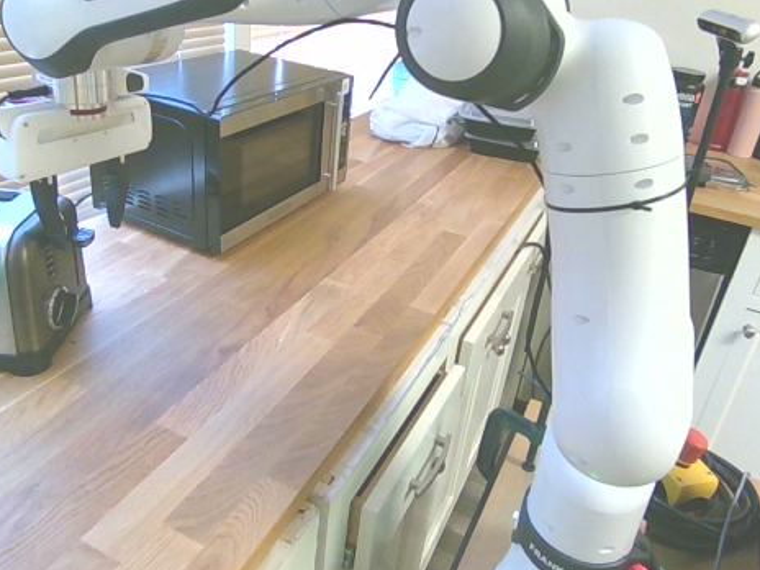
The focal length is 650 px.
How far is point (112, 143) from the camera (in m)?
0.80
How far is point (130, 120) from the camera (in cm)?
81.7
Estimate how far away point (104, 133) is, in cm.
78.4
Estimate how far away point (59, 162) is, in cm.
73.8
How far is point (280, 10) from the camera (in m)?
0.55
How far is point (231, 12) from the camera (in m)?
0.55
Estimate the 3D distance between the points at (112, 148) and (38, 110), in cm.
11.4
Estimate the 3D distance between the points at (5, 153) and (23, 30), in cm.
16.7
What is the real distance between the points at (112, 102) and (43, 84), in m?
0.08
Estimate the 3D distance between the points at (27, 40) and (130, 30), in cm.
10.2
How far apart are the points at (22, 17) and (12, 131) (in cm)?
15.2
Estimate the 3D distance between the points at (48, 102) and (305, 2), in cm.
35.2
